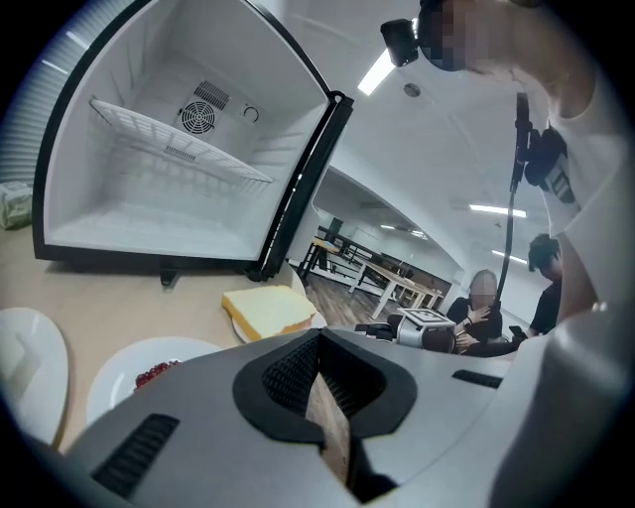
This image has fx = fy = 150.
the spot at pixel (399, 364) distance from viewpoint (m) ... 0.06
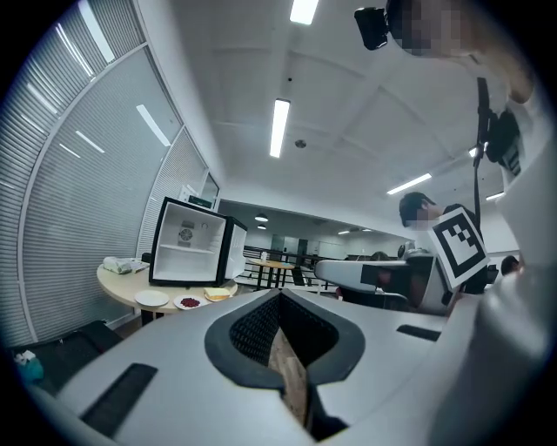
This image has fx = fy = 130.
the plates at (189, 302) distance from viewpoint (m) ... 0.47
